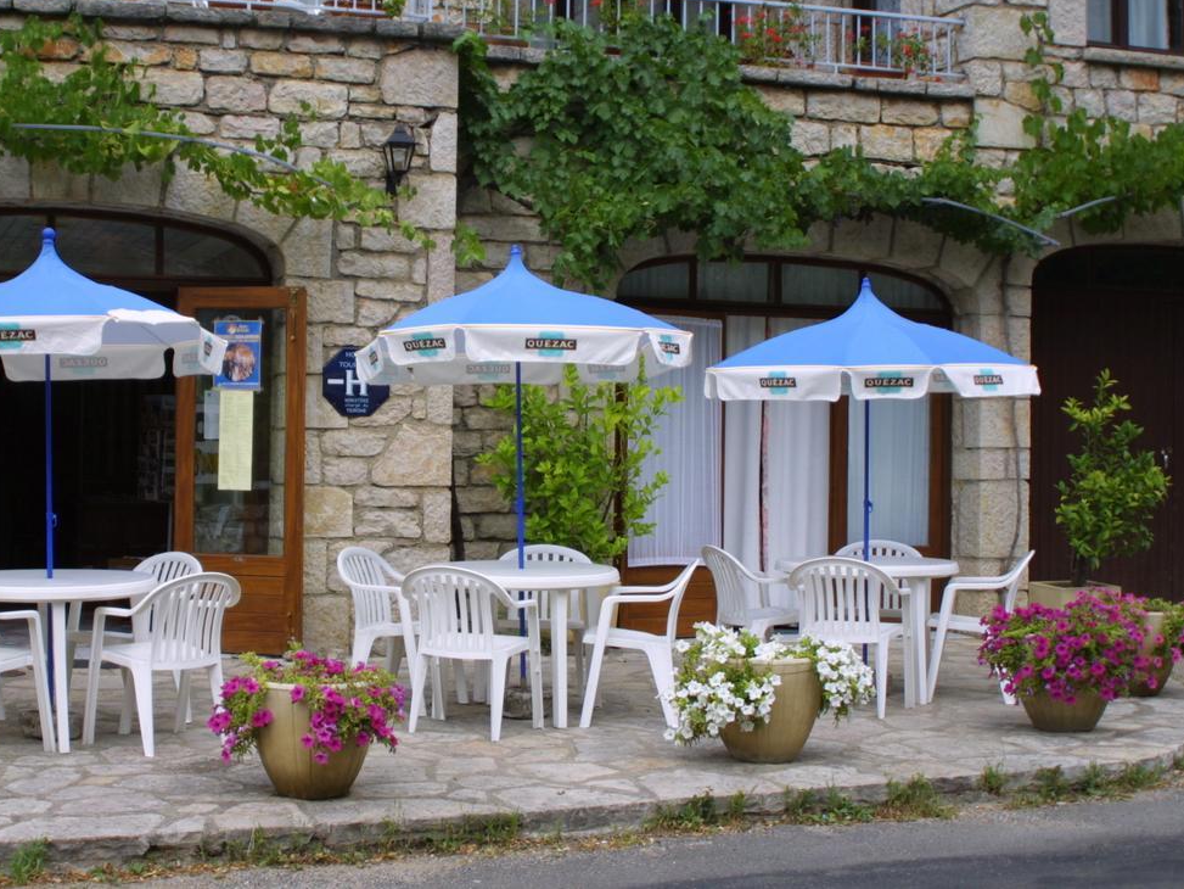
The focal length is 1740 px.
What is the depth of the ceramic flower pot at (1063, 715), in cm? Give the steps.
Edge pixels: (1020, 704), (1107, 704)
True size ≈ 40.6 cm
Size in pixels = 1107 - 1020 = 87 px
Depth = focal length * true size / size in pixels = 1740 * 40.6 / 87 = 812.0 cm
